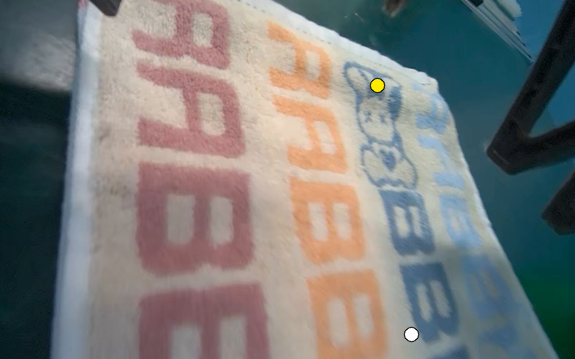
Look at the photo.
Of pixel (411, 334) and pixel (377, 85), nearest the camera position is pixel (411, 334).
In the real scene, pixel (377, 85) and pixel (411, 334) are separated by 13 cm, point to point.
